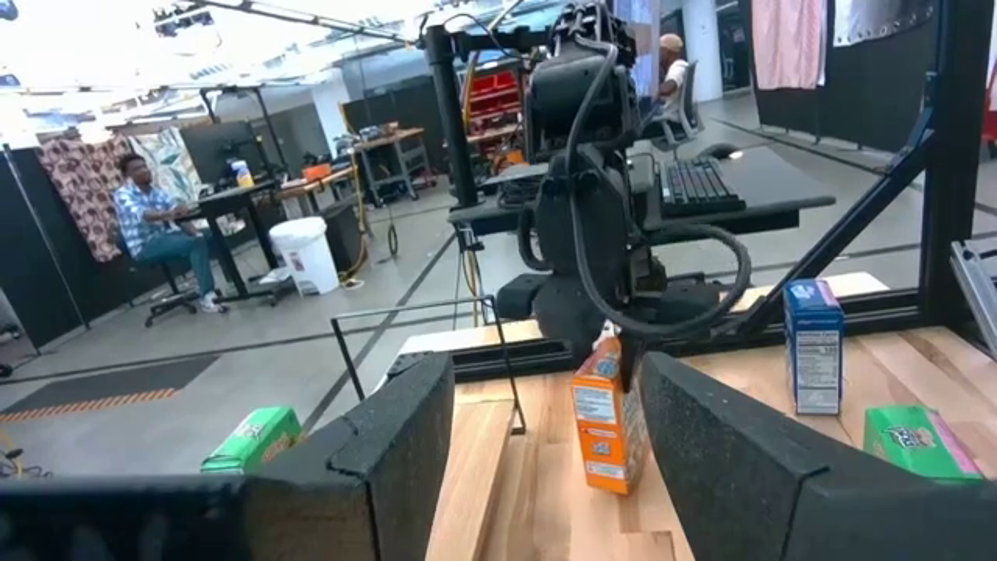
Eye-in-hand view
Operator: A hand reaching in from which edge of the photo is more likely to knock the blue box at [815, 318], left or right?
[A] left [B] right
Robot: [B]
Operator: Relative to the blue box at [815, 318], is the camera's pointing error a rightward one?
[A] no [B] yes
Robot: [A]
